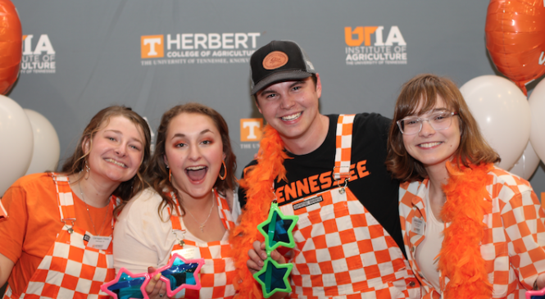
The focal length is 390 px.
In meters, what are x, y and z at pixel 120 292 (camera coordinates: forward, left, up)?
(1.38, 0.54, -0.51)

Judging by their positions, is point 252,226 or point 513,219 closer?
point 513,219

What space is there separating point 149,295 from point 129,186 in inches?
27.4

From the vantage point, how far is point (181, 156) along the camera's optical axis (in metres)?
1.78

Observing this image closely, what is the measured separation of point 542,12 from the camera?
2167 mm

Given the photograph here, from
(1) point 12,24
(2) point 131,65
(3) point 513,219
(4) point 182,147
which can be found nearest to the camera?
(3) point 513,219

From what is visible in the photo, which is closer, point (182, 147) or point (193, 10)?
point (182, 147)

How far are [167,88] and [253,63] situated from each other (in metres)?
0.93

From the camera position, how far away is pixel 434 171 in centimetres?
165

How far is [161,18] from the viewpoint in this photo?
2584 mm

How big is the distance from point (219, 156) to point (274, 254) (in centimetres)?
53

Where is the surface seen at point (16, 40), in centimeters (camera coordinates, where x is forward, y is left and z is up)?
(221, 148, 63)

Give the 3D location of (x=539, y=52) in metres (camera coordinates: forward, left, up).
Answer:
(2.23, -1.49, 0.54)

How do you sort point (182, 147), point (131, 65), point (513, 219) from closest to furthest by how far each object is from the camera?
point (513, 219), point (182, 147), point (131, 65)

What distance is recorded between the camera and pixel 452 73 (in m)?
2.68

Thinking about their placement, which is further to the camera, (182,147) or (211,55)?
(211,55)

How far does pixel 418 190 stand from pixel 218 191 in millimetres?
973

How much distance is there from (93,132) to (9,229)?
54 centimetres

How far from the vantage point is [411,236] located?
5.61 ft

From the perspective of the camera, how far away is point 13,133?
78.7 inches

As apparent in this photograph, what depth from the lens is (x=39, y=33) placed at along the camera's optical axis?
2.56 m

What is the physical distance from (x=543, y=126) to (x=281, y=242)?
5.64 ft

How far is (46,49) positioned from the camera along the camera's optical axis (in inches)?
101
